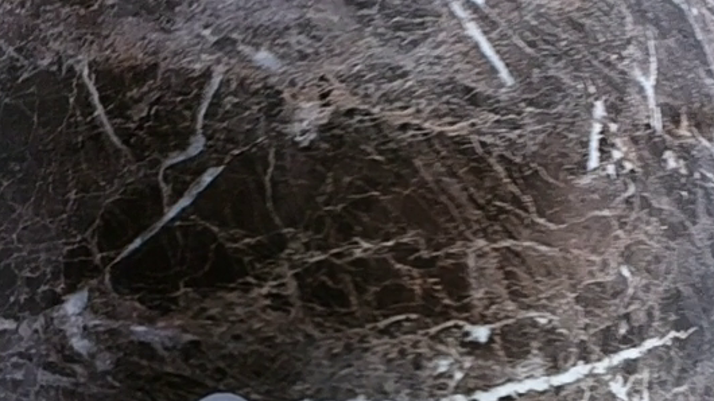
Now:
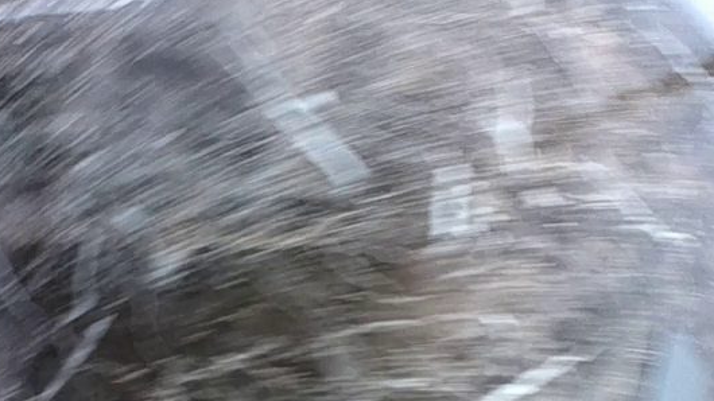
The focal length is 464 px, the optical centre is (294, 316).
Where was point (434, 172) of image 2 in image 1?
[595, 104]
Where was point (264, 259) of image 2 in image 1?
[419, 139]
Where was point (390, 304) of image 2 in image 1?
[540, 227]
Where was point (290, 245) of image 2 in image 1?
[449, 132]
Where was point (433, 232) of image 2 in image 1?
[591, 163]
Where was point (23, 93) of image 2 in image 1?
out of view
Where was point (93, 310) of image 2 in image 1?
[209, 153]
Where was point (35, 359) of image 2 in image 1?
[120, 203]
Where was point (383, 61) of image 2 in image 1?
out of view
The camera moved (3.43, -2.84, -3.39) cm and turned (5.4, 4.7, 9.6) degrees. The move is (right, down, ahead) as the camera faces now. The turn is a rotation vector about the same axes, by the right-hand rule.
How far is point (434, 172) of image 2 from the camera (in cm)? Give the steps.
In image 1: (595, 104)
Lens distortion: too large to triangulate
Depth: about 21.9 cm
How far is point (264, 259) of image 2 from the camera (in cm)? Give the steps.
In image 1: (419, 139)
Lens distortion: too large to triangulate
Depth: about 19.0 cm
